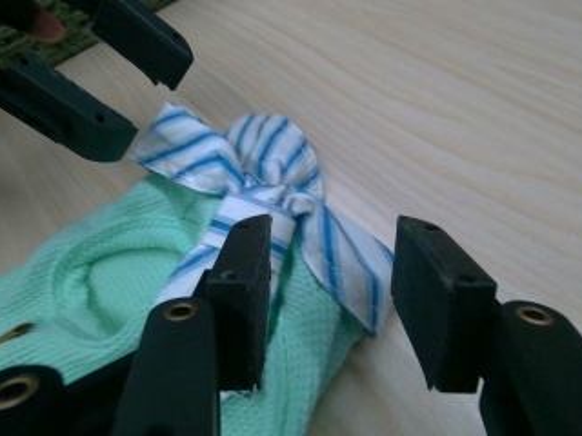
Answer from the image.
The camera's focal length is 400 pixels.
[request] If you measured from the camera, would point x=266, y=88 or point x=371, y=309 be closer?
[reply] point x=371, y=309
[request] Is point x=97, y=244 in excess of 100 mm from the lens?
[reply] yes
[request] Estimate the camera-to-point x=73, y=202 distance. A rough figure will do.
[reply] 207 mm
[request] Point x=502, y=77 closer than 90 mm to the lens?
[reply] no
